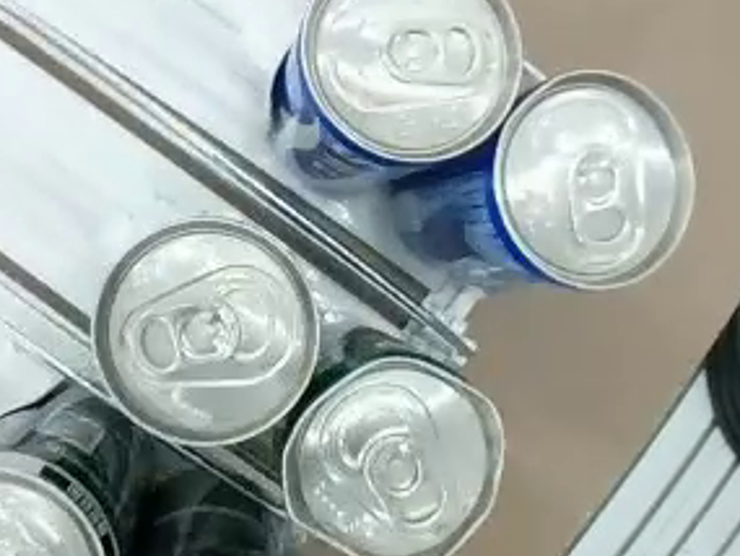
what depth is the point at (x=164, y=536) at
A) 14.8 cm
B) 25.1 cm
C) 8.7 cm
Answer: B
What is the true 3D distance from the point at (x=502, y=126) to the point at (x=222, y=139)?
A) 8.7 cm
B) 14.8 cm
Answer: B
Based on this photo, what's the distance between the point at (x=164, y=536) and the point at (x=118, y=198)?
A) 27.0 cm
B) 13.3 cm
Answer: B
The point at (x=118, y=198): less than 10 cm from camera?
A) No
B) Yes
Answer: A
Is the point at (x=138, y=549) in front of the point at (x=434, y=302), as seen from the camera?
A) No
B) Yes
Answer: B
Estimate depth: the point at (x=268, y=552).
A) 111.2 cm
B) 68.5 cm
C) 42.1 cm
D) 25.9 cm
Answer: D
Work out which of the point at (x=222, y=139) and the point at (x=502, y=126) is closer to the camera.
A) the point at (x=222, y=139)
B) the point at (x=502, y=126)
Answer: B
